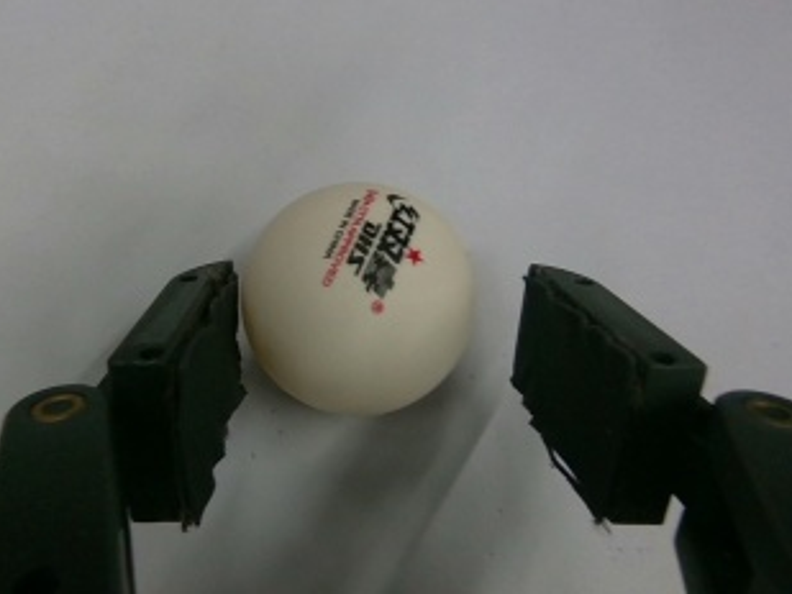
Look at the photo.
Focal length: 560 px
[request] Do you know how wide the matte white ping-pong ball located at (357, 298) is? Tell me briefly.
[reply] Approximately 3.5 centimeters.
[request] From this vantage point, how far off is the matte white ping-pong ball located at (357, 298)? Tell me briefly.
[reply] About 7.8 centimeters from the camera.
